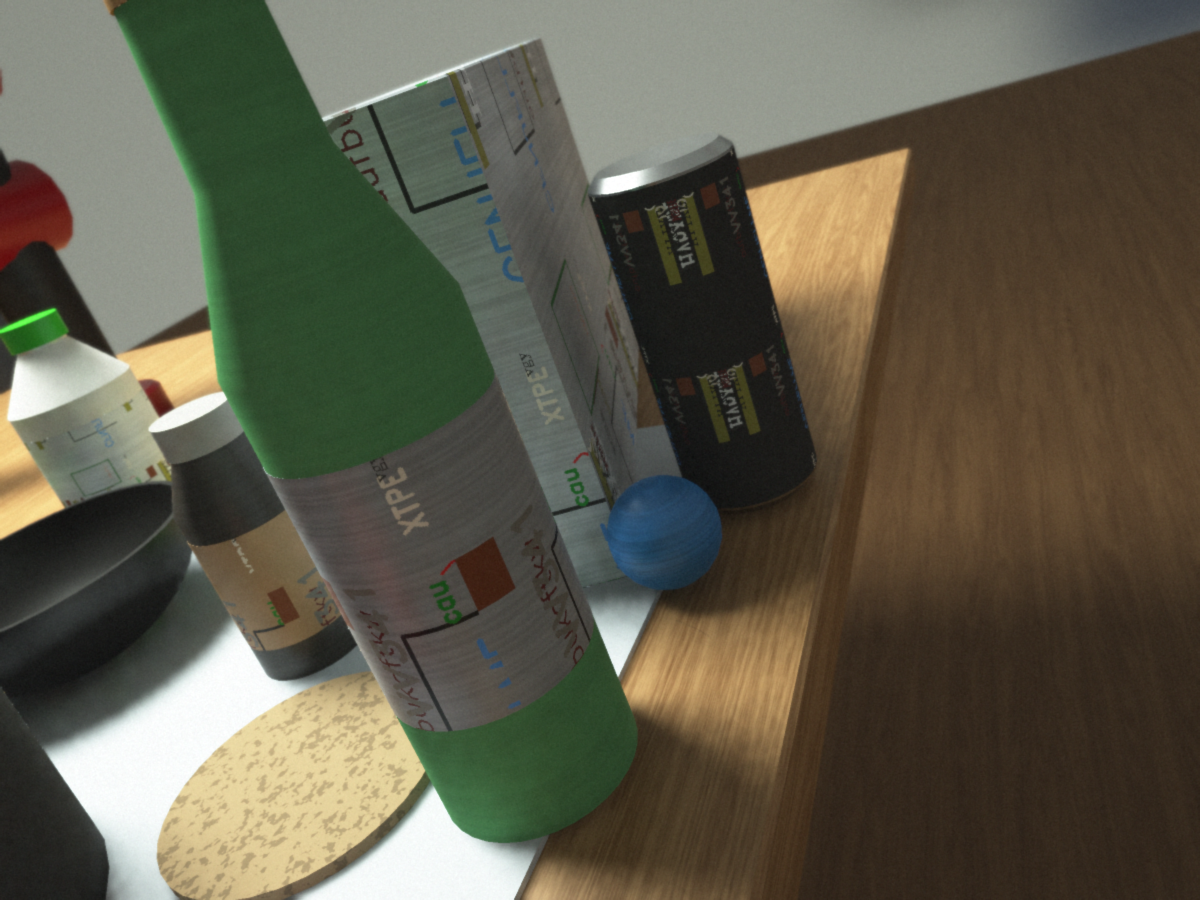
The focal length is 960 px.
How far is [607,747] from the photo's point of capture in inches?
10.12

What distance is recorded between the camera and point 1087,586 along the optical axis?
1.227 m

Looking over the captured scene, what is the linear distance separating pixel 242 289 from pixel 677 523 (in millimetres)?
162

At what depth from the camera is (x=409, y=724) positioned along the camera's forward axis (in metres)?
0.247

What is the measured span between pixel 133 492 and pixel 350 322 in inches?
13.98

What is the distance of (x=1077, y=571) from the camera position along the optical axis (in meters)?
1.258

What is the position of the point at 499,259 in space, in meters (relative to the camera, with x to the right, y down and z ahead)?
(-0.032, -0.060, 0.304)

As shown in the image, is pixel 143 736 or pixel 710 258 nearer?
pixel 710 258

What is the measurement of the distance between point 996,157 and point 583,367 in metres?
3.234

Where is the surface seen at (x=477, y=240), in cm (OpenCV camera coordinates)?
(-3.9, -6.6, 30.2)

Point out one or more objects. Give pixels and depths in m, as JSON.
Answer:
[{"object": "can", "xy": [706, 319], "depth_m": 0.330}, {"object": "coaster", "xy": [292, 796], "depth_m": 0.296}]

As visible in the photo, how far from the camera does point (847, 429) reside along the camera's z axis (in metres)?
0.405

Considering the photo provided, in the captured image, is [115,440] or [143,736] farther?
[115,440]

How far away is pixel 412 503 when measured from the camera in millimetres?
213

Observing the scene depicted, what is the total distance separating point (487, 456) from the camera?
222 millimetres

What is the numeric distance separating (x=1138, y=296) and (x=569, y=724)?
202.6 centimetres

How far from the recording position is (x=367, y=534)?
0.215 m

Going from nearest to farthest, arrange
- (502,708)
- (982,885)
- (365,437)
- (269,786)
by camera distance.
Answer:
(365,437)
(502,708)
(269,786)
(982,885)
